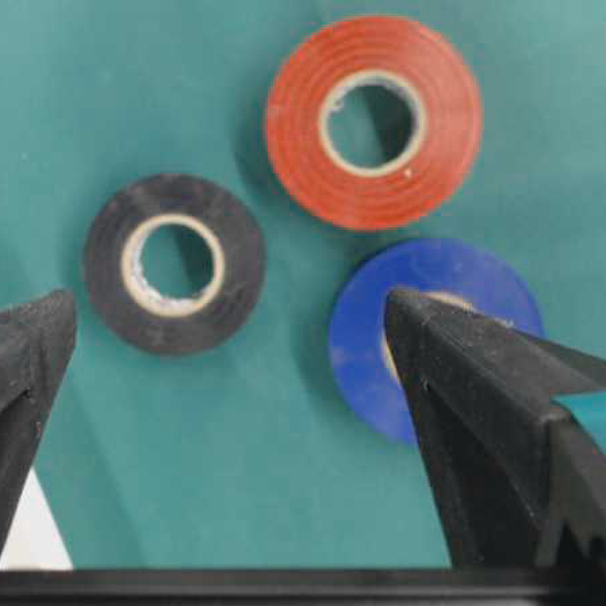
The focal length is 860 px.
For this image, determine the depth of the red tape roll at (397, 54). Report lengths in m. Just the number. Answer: 0.30
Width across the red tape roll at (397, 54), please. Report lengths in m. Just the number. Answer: 0.08
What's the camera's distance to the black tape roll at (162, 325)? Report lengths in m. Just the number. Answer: 0.32
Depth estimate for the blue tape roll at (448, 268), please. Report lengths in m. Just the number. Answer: 0.31
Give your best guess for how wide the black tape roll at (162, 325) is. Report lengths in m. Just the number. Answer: 0.07
